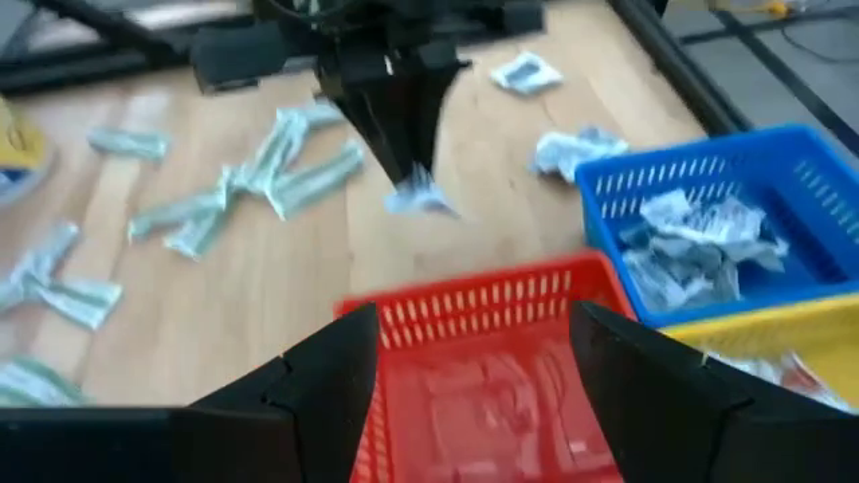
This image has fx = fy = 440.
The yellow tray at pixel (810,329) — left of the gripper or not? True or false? False
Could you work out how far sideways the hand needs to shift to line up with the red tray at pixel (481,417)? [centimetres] Maybe 1.8 centimetres to the right.
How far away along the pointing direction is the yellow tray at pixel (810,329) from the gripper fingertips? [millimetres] Looks like 98 millimetres.
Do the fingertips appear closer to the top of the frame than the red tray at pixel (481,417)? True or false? True.
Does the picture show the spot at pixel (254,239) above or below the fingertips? In the picture, the spot at pixel (254,239) is above the fingertips.
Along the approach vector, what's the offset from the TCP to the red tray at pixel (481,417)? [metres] Around 0.102 metres to go.
